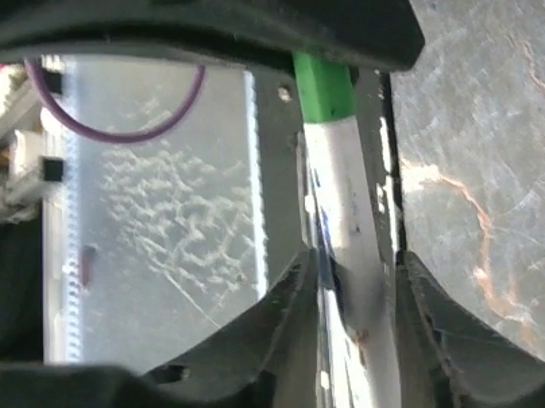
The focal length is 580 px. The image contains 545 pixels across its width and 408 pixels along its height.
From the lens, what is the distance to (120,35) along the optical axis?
0.356ft

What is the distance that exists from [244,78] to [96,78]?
0.953ft

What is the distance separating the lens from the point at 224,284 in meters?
0.433

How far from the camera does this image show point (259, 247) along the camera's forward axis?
0.399 metres

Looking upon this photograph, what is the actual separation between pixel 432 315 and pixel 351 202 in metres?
0.046

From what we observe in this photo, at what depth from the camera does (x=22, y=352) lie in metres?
0.931

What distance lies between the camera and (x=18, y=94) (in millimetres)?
804

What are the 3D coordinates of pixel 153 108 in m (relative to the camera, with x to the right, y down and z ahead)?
(-0.104, -0.086, 0.541)

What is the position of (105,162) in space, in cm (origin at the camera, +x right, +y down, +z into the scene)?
(-16.6, -4.3, 62.4)

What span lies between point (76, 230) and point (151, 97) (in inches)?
8.50

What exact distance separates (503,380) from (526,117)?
8.06 inches

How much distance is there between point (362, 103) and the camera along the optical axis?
1.075ft

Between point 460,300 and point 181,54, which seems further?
point 460,300

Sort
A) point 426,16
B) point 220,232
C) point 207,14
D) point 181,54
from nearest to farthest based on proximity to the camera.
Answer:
point 207,14
point 181,54
point 426,16
point 220,232

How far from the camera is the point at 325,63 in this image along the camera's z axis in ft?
0.423

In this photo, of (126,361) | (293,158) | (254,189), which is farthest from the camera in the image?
(126,361)

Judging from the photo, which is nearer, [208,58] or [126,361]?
[208,58]

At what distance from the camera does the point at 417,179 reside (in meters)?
0.294

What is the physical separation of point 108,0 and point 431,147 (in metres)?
0.230

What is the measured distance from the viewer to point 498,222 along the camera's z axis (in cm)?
25.3

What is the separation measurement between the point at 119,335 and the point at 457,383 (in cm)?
54.8

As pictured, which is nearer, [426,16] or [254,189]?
[426,16]

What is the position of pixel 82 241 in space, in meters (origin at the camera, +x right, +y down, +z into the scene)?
(-0.200, 0.040, 0.666)
